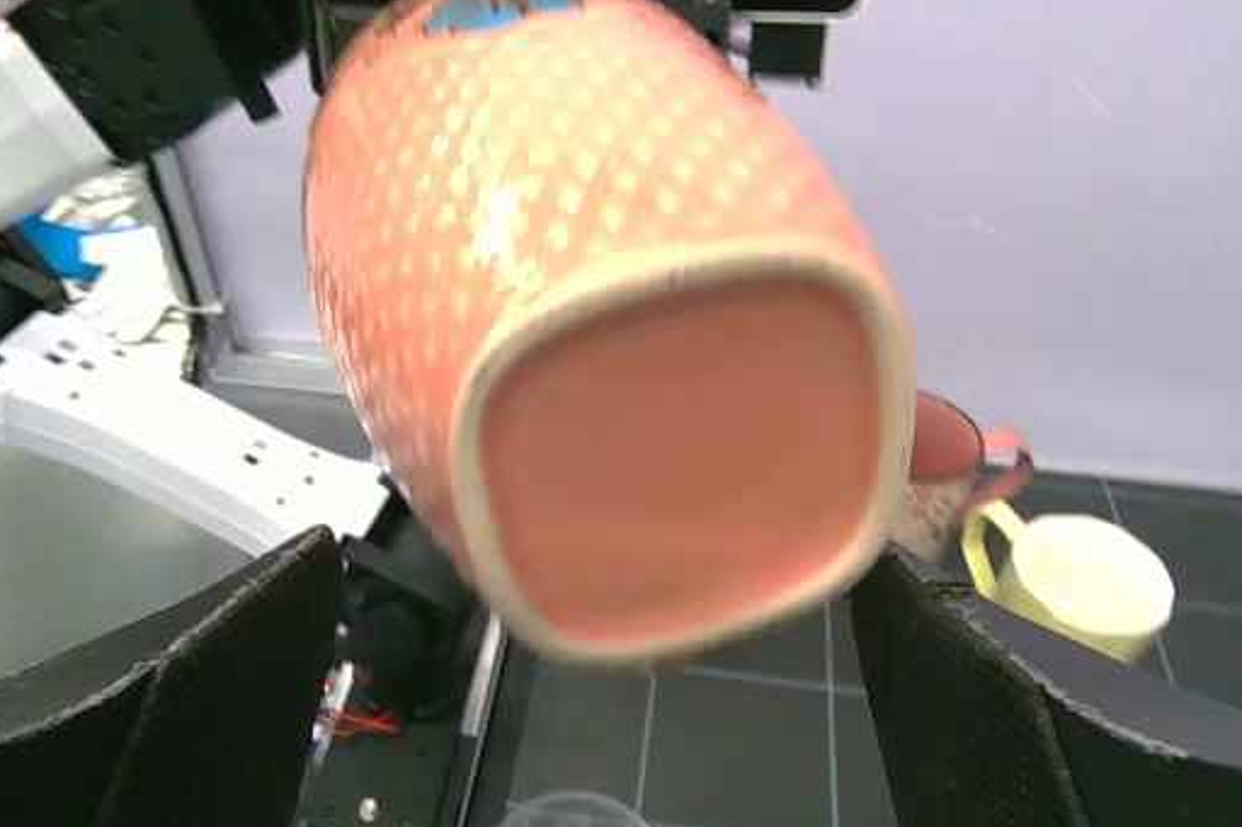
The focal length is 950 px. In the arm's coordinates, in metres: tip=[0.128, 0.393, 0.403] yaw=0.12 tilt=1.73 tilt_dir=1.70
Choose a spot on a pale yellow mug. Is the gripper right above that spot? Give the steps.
Pale yellow mug: at (1078, 573)
Spot straight below the gripper: (592, 559)
Gap right in the picture ~ 0.270 m
Gap up in the picture ~ 0.240 m
Picture right, in the arm's axes = (cos(yaw), sin(yaw)) = (cos(0.12), sin(0.12)) = (0.993, 0.120)
Picture up, in the arm's axes = (-sin(yaw), cos(yaw)) = (-0.120, 0.993)
Move = gap right * picture right + gap up * picture up = 0.270 * (0.993, 0.120) + 0.240 * (-0.120, 0.993) = (0.239, 0.271) m
Goal = tip + move = (0.128, 0.393) + (0.239, 0.271) = (0.367, 0.664) m
Distance to move = sqrt(0.239**2 + 0.271**2) = 0.361 m
Lined up (within 0.02 m)? 0.361 >= 0.02, so no
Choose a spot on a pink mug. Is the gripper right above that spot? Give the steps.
Pink mug: at (610, 311)
Spot straight below the gripper: (592, 559)
Gap right in the picture ~ 0.000 m
Gap up in the picture ~ -0.029 m (as if seen from straight overhead; perspective puts the point's pixel above the landing spot)
Picture right, in the arm's axes = (cos(yaw), sin(yaw)) = (cos(0.12), sin(0.12)) = (0.993, 0.120)
Picture up, in the arm's axes = (-sin(yaw), cos(yaw)) = (-0.120, 0.993)
Move = gap right * picture right + gap up * picture up = 0.000 * (0.993, 0.120) + (-0.029) * (-0.120, 0.993) = (0.003, -0.029) m
Goal = tip + move = (0.128, 0.393) + (0.003, -0.029) = (0.131, 0.364) m
Distance to move = sqrt(0.003**2 + (-0.029)**2) = 0.029 m
Lined up (within 0.02 m)? 0.029 >= 0.02, so no
